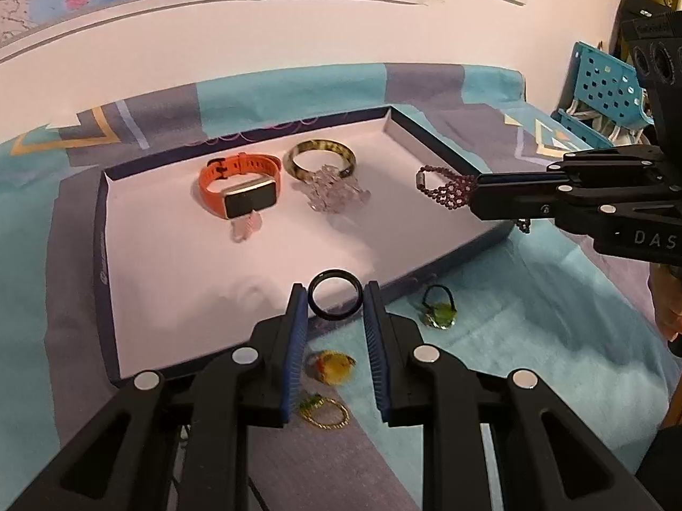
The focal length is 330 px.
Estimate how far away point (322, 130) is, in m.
0.32
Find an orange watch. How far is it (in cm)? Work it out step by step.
Location: (237, 201)
Edge pixels: (201, 194), (280, 176)
Apparent size = sqrt((280 - 201)^2 + (194 - 176)^2) = 81 px
Actual size: about 6.1 cm
Distance from the camera = focal length * actual size / apparent size = 330 * 6.1 / 81 = 24.9 cm
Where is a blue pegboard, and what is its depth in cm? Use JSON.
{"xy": [595, 78], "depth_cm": 62.4}
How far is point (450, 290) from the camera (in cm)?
20.9
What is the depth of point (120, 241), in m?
0.21
